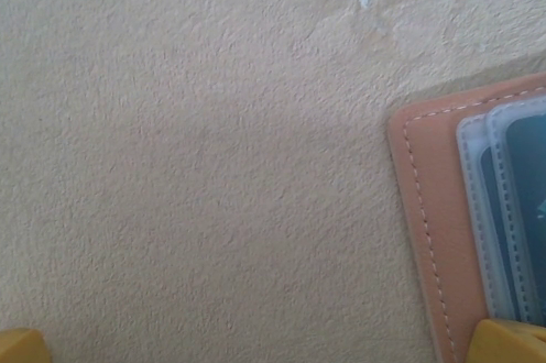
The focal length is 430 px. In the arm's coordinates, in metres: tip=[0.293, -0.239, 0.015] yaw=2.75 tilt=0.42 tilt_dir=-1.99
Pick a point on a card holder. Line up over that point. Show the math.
Card holder: pixel (424, 128)
Spot straight below the gripper: (255, 339)
Error right in the picture ≈ 0.035 m
Error up in the picture ≈ 0.046 m
Picture right, in the arm's axes = (cos(yaw), sin(yaw)) = (cos(2.75), sin(2.75)) = (-0.924, 0.382)
Picture up, in the arm's axes = (-sin(yaw), cos(yaw)) = (-0.382, -0.924)
Move = error right × picture right + error up × picture up = 0.035 × (-0.924, 0.382) + 0.046 × (-0.382, -0.924) = (-0.050, -0.029) m
Target = tip + move = (0.293, -0.239) + (-0.050, -0.029) = (0.243, -0.268) m
Length of the move = √((-0.050)² + (-0.029)²) = 0.058 m
Lined up before the move (within 0.02 m)? 0.058 ≥ 0.02, so no
